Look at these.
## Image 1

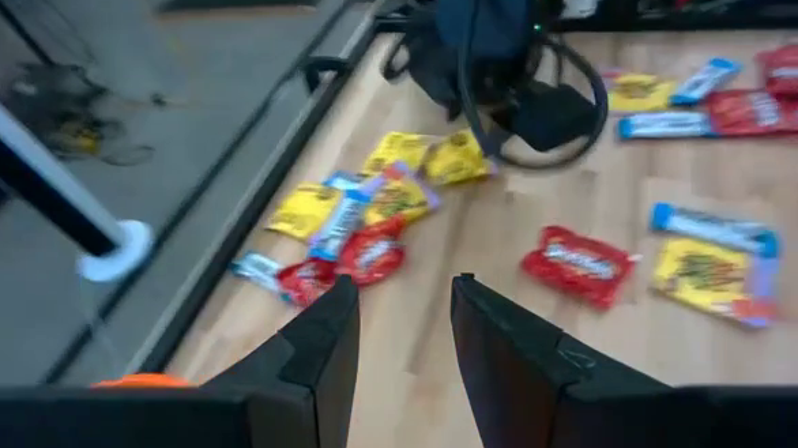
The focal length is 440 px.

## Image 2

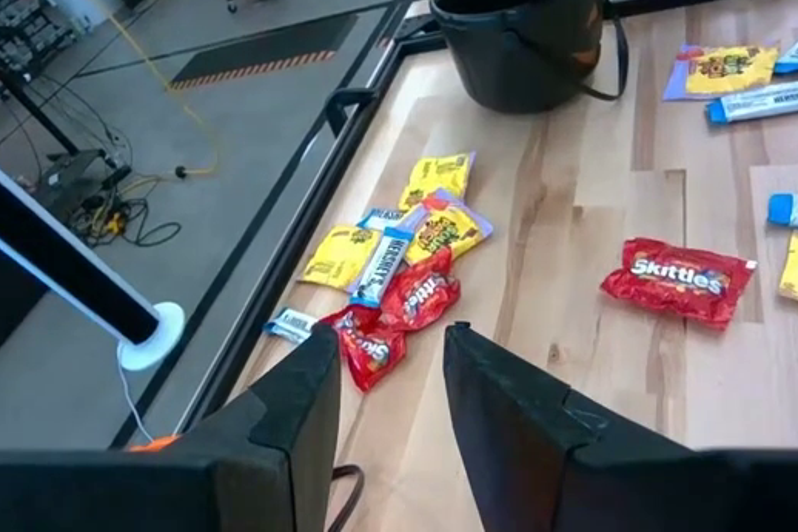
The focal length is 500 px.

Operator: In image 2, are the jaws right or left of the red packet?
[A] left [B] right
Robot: [A]
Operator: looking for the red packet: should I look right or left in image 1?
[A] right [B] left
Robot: [A]
